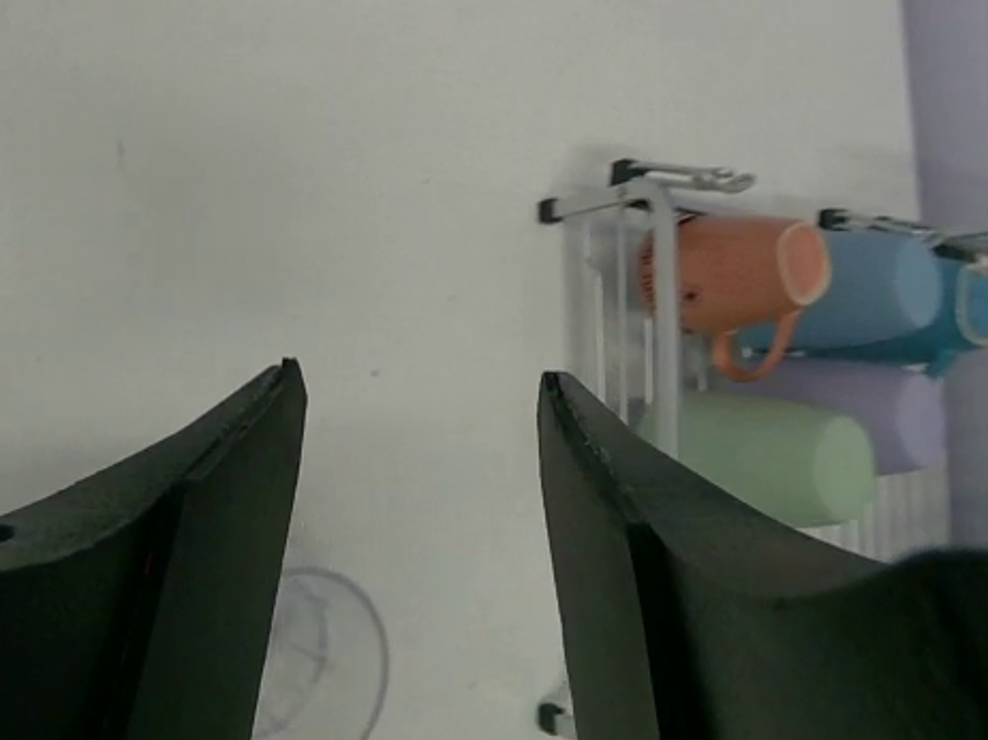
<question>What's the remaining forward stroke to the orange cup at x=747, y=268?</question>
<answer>20.4 cm</answer>
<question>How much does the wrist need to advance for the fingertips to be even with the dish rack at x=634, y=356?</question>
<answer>23.3 cm</answer>
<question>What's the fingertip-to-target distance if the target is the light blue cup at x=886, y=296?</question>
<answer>39.7 cm</answer>
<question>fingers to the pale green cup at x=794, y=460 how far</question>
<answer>31.3 cm</answer>
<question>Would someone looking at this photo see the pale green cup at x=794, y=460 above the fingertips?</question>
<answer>No</answer>
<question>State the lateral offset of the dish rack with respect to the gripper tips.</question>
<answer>Right: 12.1 cm</answer>
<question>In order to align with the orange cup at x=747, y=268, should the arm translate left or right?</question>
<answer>Right</answer>
